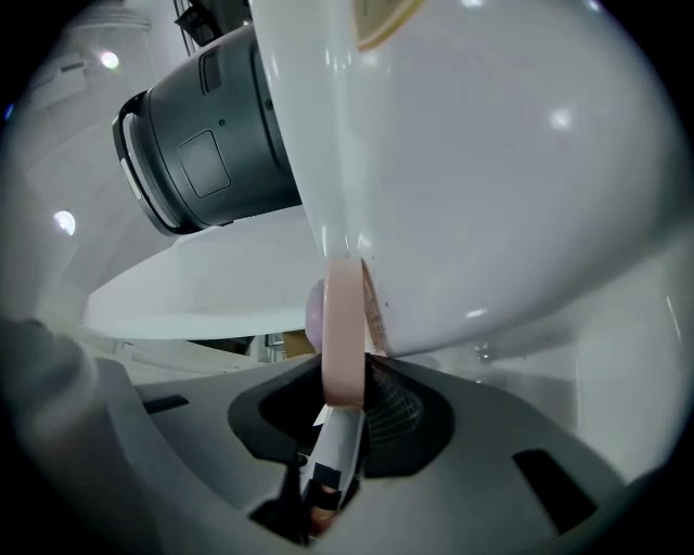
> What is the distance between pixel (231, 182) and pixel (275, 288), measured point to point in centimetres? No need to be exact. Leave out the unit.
31
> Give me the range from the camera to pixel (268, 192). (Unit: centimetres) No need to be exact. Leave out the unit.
39
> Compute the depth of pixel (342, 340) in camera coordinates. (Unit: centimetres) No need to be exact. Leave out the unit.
9
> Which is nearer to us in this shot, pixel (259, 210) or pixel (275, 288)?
pixel (275, 288)
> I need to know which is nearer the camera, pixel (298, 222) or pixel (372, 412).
pixel (372, 412)
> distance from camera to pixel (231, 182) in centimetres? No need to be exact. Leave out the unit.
34
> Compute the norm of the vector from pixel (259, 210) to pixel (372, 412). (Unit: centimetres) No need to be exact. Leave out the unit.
51
